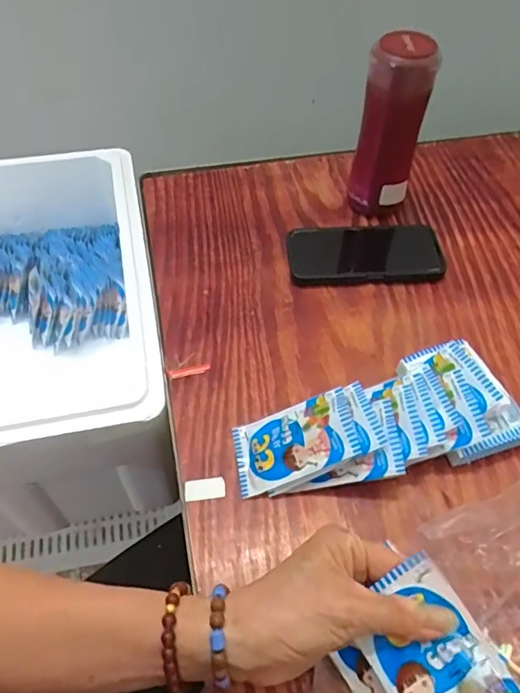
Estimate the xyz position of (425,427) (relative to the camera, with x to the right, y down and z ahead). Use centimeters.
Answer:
(13.4, 6.5, 43.4)

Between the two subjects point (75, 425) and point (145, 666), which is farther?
point (75, 425)

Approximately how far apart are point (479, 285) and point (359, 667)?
395 mm

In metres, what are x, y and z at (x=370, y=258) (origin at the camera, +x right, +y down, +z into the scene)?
(0.137, -0.109, 0.664)

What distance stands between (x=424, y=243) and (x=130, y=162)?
406 mm

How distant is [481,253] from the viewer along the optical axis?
2.020ft

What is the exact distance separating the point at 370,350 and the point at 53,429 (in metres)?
0.303

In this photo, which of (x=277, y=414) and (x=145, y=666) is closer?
(x=145, y=666)

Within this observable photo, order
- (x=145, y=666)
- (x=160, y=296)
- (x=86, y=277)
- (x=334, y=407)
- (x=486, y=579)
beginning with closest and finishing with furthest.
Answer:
(x=145, y=666) < (x=486, y=579) < (x=334, y=407) < (x=160, y=296) < (x=86, y=277)

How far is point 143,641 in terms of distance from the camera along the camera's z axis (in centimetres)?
29.1

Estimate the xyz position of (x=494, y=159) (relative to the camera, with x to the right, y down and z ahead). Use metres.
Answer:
(0.316, -0.252, 0.725)

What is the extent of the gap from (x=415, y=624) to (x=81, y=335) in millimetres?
608

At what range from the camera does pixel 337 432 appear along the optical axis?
42.6 centimetres

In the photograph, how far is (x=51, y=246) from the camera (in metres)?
0.764

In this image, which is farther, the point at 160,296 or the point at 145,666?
the point at 160,296

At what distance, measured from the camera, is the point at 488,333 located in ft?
1.770

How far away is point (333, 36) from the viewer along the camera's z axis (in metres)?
0.736

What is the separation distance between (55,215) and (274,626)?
0.668 metres

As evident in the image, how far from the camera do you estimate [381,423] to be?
0.436 m

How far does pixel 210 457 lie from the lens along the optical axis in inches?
18.11

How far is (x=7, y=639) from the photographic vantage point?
292mm

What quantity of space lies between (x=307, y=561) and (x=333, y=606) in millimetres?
27

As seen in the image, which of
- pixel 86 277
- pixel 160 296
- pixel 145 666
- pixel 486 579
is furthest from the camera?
pixel 86 277
